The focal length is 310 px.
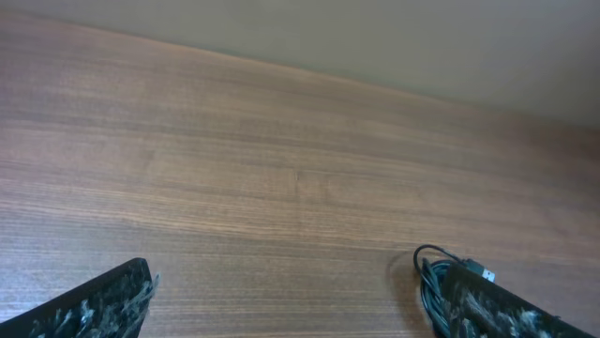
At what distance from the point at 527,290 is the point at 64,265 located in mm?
441

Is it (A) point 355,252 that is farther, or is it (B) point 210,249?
(A) point 355,252

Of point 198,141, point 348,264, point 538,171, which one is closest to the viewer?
point 348,264

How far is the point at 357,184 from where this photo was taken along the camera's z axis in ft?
1.248

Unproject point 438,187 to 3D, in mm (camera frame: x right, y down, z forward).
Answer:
(190, 24, 417)

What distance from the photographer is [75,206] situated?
0.876 ft

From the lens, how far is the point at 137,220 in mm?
272

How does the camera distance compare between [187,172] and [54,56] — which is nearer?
[187,172]

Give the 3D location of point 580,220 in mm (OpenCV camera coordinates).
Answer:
(417, 75, 448)

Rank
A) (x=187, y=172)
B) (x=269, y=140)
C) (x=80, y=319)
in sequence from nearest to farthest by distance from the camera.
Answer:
1. (x=80, y=319)
2. (x=187, y=172)
3. (x=269, y=140)

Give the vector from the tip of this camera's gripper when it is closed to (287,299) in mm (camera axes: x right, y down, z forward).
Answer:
(-10, 75, 159)

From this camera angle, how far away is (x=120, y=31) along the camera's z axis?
510 mm

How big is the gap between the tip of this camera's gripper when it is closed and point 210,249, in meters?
0.195

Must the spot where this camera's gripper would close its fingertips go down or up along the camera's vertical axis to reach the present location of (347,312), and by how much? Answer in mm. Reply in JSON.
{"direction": "down", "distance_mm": 88}

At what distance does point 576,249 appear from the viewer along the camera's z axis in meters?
0.396

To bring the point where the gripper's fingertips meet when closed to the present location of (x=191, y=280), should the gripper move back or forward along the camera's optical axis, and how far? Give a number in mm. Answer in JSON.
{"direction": "forward", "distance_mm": 151}

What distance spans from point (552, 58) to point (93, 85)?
0.824m

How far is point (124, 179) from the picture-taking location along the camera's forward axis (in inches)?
11.78

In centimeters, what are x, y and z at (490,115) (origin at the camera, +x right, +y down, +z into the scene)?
(40.6, -11.7, 64.4)

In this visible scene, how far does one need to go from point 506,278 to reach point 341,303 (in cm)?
20.3

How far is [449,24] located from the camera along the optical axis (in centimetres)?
55.4

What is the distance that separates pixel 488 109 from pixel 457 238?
443mm

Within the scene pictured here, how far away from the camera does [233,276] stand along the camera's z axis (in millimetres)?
257

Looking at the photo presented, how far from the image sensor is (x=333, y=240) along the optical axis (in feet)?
1.015

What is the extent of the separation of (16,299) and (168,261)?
0.097 meters

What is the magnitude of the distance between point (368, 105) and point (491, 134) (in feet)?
0.830
